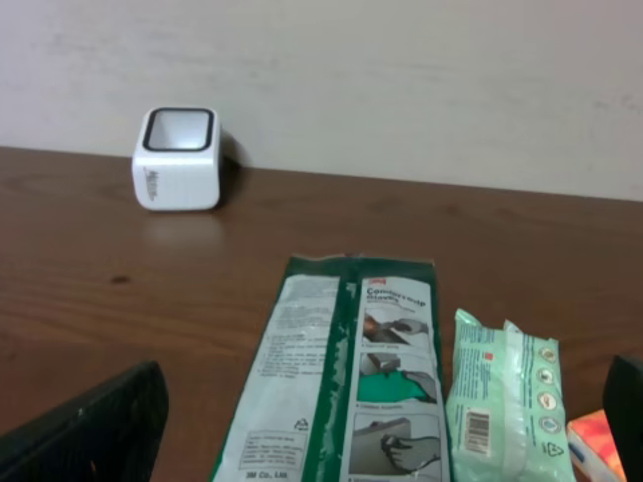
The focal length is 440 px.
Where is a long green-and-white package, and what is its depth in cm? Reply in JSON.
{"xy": [339, 421], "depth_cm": 25.9}
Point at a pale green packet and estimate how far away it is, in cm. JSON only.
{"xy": [504, 406], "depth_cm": 27.7}
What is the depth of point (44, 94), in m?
0.57
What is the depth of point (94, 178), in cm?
54.8
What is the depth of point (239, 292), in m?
0.38
